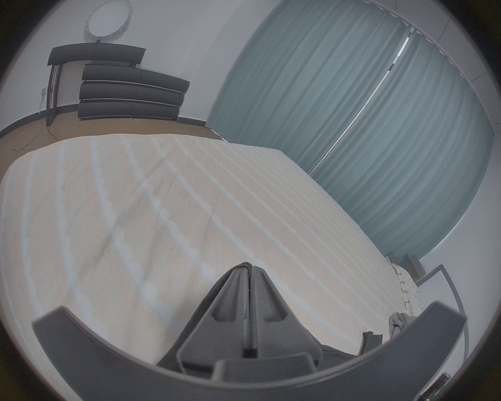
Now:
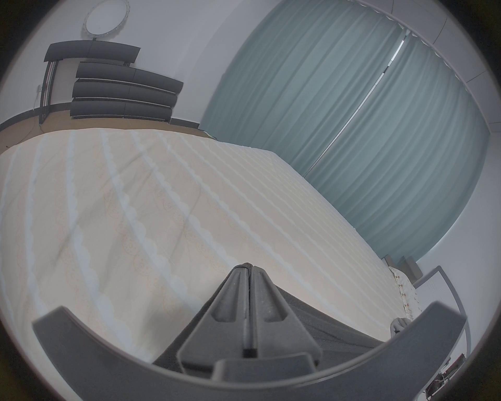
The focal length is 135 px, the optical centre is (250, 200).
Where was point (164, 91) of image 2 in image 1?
[170, 91]
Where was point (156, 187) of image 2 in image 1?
[181, 190]
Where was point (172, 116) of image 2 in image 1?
[179, 115]
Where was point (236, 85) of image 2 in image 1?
[241, 83]
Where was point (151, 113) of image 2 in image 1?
[159, 113]
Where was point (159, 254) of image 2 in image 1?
[191, 247]
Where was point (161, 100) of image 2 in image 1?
[168, 100]
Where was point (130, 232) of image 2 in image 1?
[165, 229]
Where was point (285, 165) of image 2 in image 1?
[291, 163]
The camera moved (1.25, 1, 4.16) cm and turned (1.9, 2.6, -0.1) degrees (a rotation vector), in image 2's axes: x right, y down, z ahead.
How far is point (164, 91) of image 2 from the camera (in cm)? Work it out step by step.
Match in image 1: (170, 91)
Lens distortion: too large to triangulate
Estimated depth ≈ 110.2 cm
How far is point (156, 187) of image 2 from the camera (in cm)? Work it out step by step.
Match in image 1: (181, 190)
Lens distortion: too large to triangulate
Estimated depth ≈ 19.9 cm
